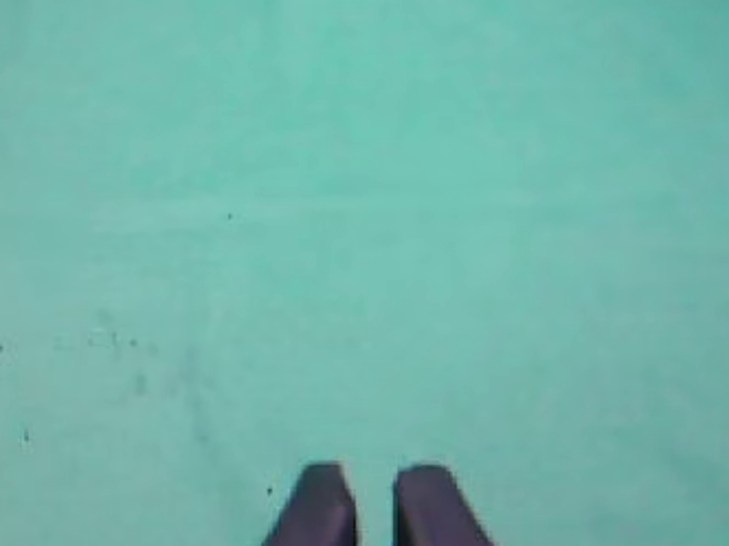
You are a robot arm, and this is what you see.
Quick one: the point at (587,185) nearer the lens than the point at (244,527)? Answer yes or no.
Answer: no
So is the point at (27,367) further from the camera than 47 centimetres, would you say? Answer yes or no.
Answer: no
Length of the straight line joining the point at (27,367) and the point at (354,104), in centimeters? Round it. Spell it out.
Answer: eighteen centimetres
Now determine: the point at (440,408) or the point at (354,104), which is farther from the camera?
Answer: the point at (354,104)
